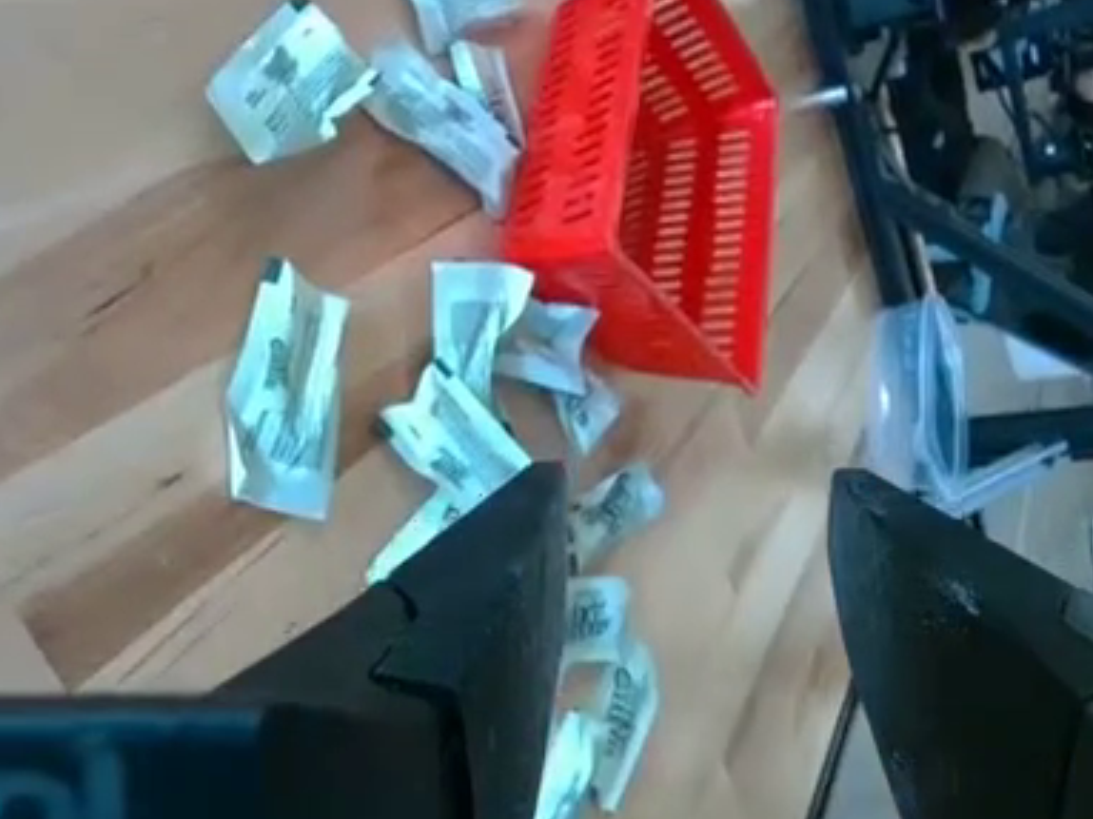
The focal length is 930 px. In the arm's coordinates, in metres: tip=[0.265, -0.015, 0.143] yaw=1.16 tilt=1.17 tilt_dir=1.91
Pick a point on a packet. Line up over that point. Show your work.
Packet: pixel (286, 375)
Spot straight below the gripper: (25, 576)
Error right in the picture: about 0.051 m
Error up in the picture: about 0.055 m
Picture right, in the arm's axes = (cos(yaw), sin(yaw)) = (cos(1.16), sin(1.16)) = (0.399, 0.917)
Picture up, in the arm's axes = (-sin(yaw), cos(yaw)) = (-0.917, 0.399)
Move = error right * picture right + error up * picture up = 0.051 * (0.399, 0.917) + 0.055 * (-0.917, 0.399) = (-0.030, 0.069) m
Target = tip + move = (0.265, -0.015) + (-0.030, 0.069) = (0.235, 0.054) m
Length of the move = sqrt((-0.030)^2 + 0.069^2) = 0.075 m
Lined up already (within 0.02 m)? 0.075 >= 0.02, so no
